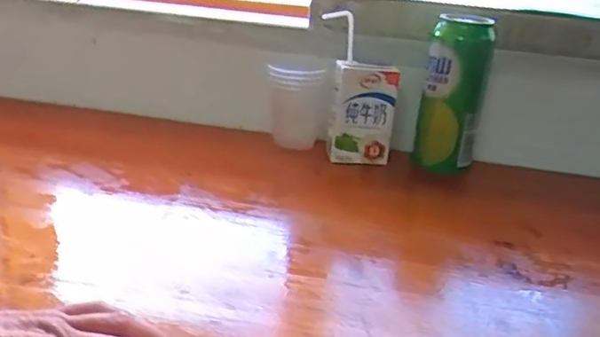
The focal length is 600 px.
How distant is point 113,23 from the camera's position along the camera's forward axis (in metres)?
0.755

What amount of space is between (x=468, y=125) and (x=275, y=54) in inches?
9.18

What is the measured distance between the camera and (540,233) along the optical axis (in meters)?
0.546

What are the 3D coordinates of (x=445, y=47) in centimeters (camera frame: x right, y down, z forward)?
(14.4, -12.1, 59.8)

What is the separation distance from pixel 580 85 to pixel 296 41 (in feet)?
1.066

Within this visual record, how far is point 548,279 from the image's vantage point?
1.555ft

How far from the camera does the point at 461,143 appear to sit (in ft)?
2.058

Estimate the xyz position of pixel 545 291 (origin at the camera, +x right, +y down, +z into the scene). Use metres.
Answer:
(0.187, 0.094, 0.458)

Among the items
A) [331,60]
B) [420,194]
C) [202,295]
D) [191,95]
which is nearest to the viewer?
[202,295]

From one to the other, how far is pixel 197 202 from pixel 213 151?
0.431 feet

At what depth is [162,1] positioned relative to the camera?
42.45 inches

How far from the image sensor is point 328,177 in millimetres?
635

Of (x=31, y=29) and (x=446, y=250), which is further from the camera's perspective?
(x=31, y=29)

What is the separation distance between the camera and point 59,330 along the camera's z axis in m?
0.315

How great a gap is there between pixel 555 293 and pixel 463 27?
0.269 m

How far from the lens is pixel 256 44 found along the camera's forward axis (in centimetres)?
69.7

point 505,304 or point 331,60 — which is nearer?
point 505,304

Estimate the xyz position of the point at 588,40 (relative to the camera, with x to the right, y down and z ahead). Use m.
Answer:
(0.312, -0.139, 0.650)

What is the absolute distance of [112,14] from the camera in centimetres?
75.7

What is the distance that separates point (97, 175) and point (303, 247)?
8.88 inches

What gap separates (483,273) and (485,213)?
10.5 centimetres

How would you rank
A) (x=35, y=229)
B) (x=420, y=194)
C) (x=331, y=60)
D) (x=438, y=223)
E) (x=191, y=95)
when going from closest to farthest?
(x=35, y=229)
(x=438, y=223)
(x=420, y=194)
(x=331, y=60)
(x=191, y=95)

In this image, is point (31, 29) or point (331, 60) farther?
point (31, 29)
